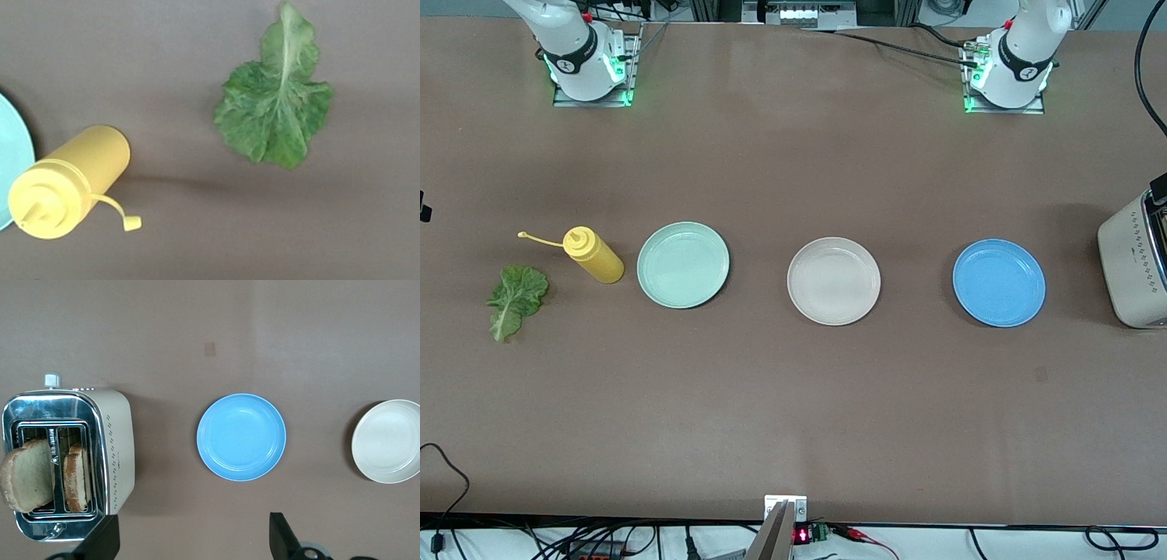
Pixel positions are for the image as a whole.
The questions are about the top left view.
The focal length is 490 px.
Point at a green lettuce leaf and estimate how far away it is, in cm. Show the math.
Location: (275, 97)
Edges: (244, 155), (314, 37)
Apparent size = sqrt((314 - 244)**2 + (155 - 37)**2) = 137 px
True size ~ 14.8 cm
Depth = focal length * true size / apparent size = 490 * 14.8 / 137 = 52.9 cm
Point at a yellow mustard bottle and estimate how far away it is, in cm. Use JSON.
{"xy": [68, 183], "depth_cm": 39.2}
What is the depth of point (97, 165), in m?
0.45
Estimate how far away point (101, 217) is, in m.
0.57
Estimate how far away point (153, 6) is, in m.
0.52
